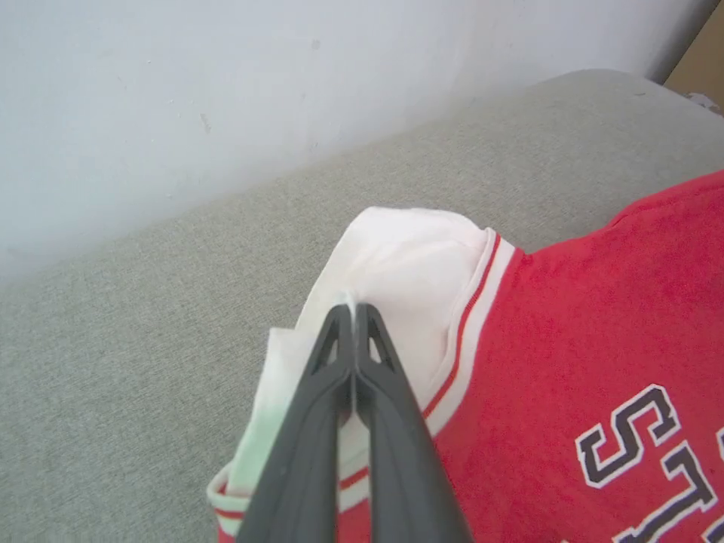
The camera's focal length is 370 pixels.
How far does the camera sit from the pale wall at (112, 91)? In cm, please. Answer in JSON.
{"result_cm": 29.5}
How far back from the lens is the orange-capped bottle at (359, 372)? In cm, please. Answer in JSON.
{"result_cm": null}
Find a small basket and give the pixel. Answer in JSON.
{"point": null}
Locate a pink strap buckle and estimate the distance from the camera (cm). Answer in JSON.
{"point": null, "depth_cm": null}
